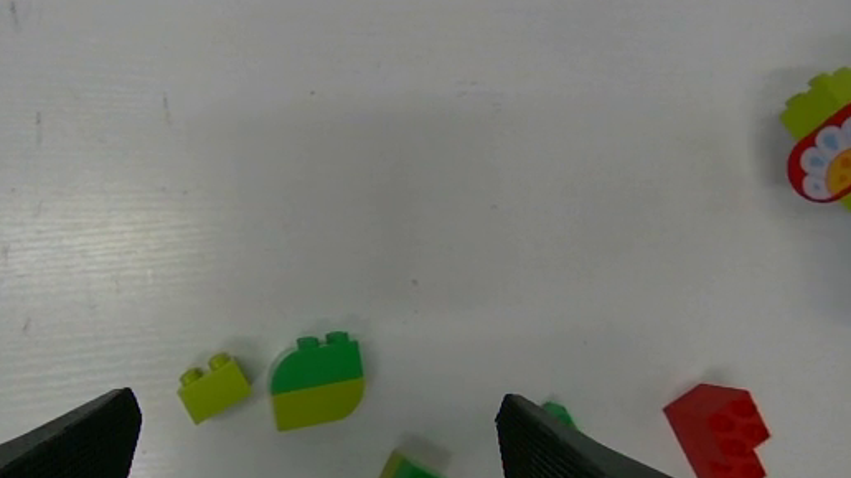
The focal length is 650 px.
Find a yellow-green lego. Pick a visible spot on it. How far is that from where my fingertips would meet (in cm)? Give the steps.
Where the fingertips would meet: at (315, 402), depth ≈ 14.9 cm
Yellow-green lego: at (208, 394), depth ≈ 31.5 cm
Ahead = object depth − fingertip depth = 31.5 − 14.9 = 16.6 cm
Right of the fingertips ≈ -5.8 cm
Down from the fingertips ≈ 1.6 cm
Distance = √(ahead² + right² + down²) = √(16.6² + (-5.8)² + 1.6²) = 17.7 cm
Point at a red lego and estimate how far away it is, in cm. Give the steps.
Location: (718, 427)
Opposite edges: (688, 456), (761, 418)
Apparent size = √((761 − 688)² + (456 − 418)²) = 82 px
True size ≈ 4.5 cm
Distance from the camera = focal length × true size / apparent size = 650 × 4.5 / 82 = 35.7 cm
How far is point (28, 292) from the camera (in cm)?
32.8
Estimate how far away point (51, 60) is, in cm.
32.7
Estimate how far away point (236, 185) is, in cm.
34.4
